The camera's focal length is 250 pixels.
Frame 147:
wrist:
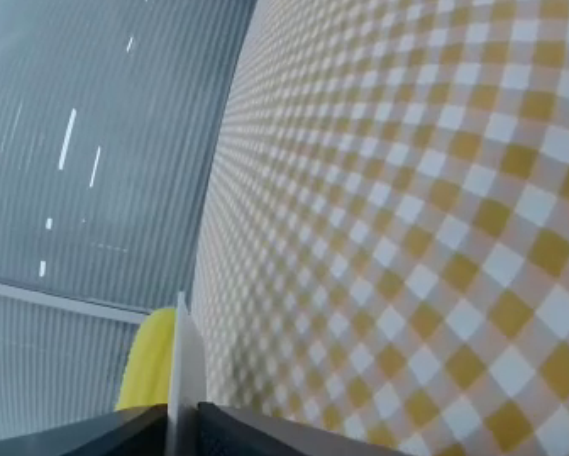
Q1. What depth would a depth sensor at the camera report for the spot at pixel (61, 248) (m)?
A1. about 0.469 meters

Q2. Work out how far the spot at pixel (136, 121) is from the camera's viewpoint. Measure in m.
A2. about 0.559 meters

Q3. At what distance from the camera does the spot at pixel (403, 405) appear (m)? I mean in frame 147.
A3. about 0.082 meters

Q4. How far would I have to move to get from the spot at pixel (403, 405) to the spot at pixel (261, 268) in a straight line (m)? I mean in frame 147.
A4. about 0.152 meters

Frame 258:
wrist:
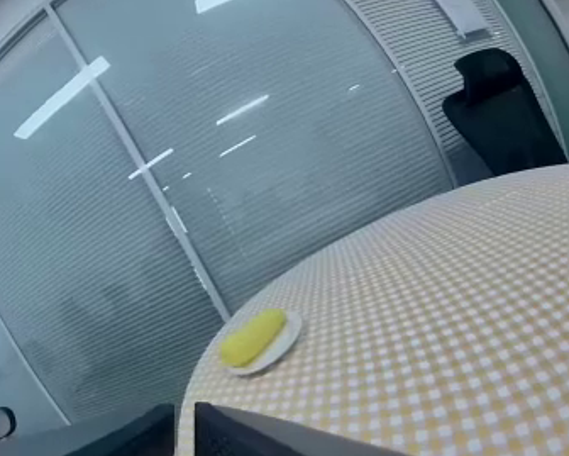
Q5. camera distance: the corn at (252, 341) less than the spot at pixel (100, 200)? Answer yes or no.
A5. yes

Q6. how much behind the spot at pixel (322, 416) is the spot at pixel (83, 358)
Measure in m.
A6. about 0.568 meters

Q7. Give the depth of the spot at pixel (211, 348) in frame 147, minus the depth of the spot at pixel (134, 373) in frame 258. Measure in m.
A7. -0.583 meters

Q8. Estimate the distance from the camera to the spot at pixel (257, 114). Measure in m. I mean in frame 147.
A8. about 0.331 meters

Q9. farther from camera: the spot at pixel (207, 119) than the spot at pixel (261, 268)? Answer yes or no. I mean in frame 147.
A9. yes

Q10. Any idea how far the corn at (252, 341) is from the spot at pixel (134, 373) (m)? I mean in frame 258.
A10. about 0.868 meters

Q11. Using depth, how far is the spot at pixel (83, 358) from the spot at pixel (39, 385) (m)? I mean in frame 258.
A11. about 0.394 meters

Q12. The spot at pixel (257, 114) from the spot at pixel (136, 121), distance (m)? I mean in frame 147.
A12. about 0.414 meters

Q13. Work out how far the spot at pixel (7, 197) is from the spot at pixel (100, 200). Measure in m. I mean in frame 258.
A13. about 0.521 meters

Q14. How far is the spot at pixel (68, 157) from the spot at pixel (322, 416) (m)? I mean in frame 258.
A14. about 1.165 meters

